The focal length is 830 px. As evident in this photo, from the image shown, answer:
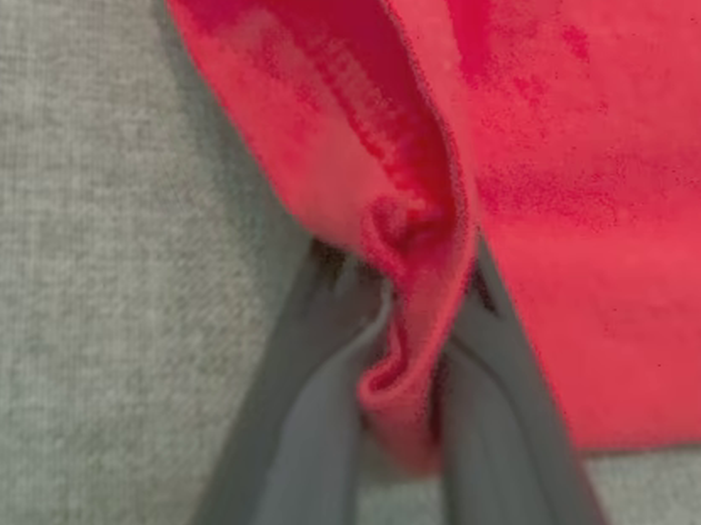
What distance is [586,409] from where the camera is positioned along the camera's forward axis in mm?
115

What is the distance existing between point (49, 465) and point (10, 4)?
6.1 cm

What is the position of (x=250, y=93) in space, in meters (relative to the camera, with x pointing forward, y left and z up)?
(0.111, 0.013, 0.023)

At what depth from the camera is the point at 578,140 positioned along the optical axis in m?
0.13

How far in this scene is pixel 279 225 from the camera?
0.11 m

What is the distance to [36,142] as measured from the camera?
0.339ft

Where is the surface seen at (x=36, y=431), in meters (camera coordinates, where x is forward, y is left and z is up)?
(0.092, 0.033, -0.018)

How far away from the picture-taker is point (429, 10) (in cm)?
11.6

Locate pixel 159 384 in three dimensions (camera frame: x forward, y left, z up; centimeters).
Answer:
(9.8, 2.2, -1.4)

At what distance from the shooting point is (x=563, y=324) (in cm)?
11.7

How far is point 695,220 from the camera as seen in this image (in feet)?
0.43

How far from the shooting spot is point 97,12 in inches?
4.47

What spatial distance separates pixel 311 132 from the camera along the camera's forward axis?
4.20 inches

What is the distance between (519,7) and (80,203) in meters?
0.07

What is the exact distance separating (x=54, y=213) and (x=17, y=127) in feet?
0.04
